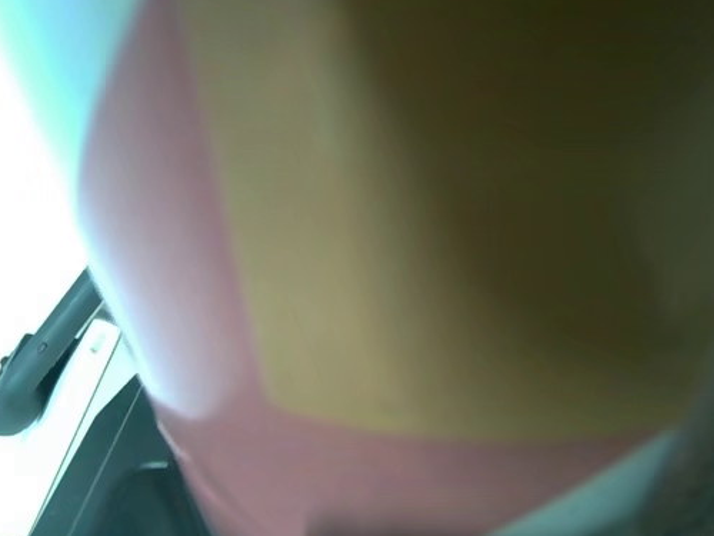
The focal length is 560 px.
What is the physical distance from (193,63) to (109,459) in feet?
0.161

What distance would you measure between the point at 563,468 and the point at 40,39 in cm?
9.9

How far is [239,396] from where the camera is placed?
7.7 cm

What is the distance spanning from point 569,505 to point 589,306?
0.029 meters

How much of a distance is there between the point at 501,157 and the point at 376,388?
3.1 centimetres

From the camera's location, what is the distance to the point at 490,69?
0.039 metres

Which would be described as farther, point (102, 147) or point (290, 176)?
point (102, 147)

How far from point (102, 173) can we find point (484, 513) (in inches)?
3.37

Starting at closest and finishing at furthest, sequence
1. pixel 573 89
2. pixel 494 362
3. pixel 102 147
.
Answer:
pixel 573 89 < pixel 494 362 < pixel 102 147

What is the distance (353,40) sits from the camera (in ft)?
0.135

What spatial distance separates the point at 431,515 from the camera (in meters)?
0.081

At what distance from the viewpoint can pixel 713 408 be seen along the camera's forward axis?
0.266 feet

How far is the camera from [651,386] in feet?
0.265

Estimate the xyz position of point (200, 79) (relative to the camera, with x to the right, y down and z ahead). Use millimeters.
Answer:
(-13, -16, 48)

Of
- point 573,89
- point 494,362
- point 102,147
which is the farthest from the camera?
point 102,147

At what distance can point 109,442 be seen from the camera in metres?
0.072

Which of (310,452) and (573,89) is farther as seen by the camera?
(310,452)

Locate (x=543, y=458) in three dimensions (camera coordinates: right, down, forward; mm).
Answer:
(27, 27, 80)

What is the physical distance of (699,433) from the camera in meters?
0.081

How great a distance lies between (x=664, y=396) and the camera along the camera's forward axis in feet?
0.265

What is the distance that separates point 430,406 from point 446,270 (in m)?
0.039

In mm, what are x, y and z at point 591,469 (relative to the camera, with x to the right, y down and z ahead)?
(34, 29, 80)

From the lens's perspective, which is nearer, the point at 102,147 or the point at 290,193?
the point at 290,193
